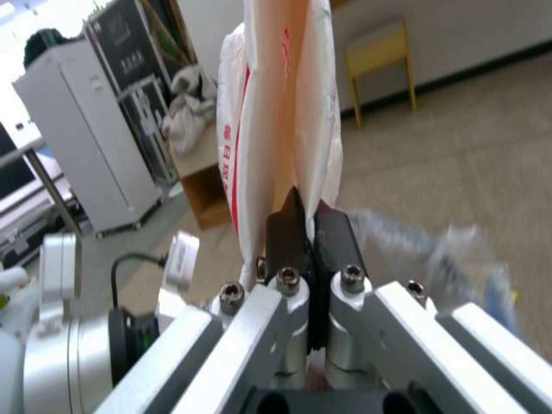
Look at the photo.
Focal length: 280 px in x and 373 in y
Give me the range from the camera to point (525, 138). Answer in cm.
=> 107.6 cm
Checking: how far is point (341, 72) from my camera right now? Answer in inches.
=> 76.1 in
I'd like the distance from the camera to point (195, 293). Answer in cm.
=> 123.8 cm
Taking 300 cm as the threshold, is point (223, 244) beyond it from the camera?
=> No
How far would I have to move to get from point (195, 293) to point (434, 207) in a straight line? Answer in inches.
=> 39.4 in
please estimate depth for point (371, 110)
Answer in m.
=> 1.939 m
